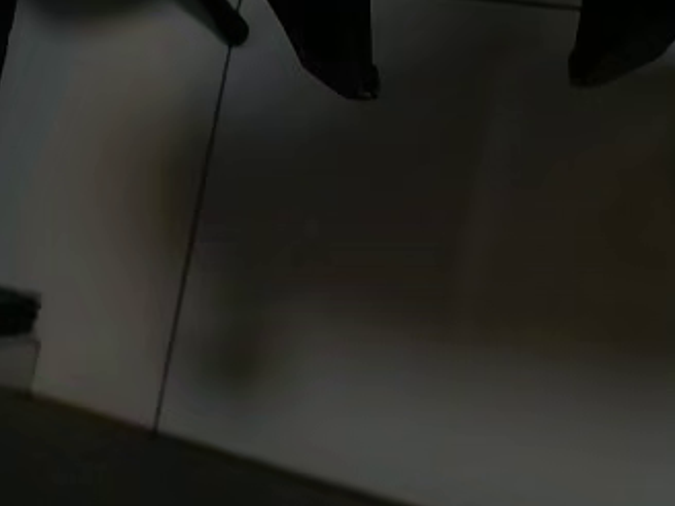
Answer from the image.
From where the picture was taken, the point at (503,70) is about 62 cm away.
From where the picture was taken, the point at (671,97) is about 58 cm away.
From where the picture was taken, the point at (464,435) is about 63 cm away.
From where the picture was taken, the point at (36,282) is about 77 cm away.
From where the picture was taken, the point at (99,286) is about 75 cm away.
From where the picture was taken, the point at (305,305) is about 68 cm away.
